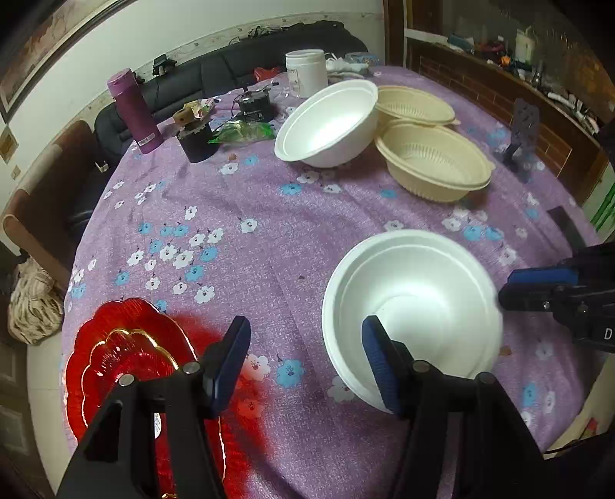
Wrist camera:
Guess how far point (157, 171) is from the lens. (Unit: cm) Number only.
=> 36.0
Guess how far point (420, 307) is from the lens. (Unit: cm) Number only.
=> 17.4
Guess how far point (150, 152) is from the lens. (Unit: cm) Number only.
=> 42.1
Guess how far point (459, 220) is from the lens. (Unit: cm) Number only.
=> 22.2
